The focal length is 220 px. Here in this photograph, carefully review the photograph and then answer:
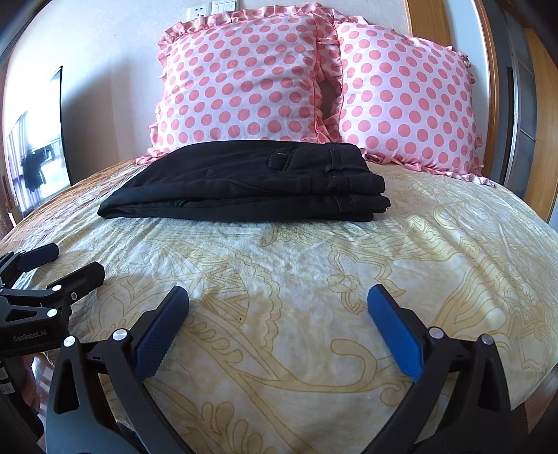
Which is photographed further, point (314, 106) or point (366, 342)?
point (314, 106)

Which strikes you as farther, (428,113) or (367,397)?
(428,113)

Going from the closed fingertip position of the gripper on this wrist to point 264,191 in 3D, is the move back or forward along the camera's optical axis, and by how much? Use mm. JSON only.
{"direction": "forward", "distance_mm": 41}

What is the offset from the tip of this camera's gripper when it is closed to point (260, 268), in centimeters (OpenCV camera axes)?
(-1.3, -1.1, 0.6)

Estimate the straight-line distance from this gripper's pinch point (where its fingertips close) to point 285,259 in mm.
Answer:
20

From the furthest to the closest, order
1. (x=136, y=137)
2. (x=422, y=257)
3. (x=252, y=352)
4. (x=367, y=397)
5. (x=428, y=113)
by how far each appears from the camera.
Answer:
(x=136, y=137) → (x=428, y=113) → (x=422, y=257) → (x=252, y=352) → (x=367, y=397)

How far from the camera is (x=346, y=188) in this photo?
17.1cm

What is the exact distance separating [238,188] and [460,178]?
0.49 metres

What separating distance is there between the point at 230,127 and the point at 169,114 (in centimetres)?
17.5

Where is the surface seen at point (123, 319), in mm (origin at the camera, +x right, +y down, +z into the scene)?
(-89, 53, 92)

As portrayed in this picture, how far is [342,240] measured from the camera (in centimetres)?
16.2

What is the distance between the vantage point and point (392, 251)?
14.7 centimetres

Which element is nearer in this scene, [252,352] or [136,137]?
[252,352]

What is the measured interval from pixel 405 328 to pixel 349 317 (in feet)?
0.12

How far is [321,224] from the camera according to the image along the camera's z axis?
18.5 cm

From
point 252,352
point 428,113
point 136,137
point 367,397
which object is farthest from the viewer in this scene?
point 136,137

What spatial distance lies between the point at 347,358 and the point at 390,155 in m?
0.43

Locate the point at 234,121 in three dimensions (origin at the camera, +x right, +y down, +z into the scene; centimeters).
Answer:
(-9.5, -22.9, 41.9)

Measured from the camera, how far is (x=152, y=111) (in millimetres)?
547

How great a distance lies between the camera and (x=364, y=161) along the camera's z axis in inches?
9.77

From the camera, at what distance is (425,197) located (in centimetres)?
23.8

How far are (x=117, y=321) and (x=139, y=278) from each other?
0.04m

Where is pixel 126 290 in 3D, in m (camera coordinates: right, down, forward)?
(-0.101, 0.041, 0.112)

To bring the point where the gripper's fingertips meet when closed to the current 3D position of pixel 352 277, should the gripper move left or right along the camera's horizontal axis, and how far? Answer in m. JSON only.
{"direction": "right", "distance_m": 0.045}

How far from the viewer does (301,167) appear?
8.98 inches

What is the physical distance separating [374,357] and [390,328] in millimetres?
16

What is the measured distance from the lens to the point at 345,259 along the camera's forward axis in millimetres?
142
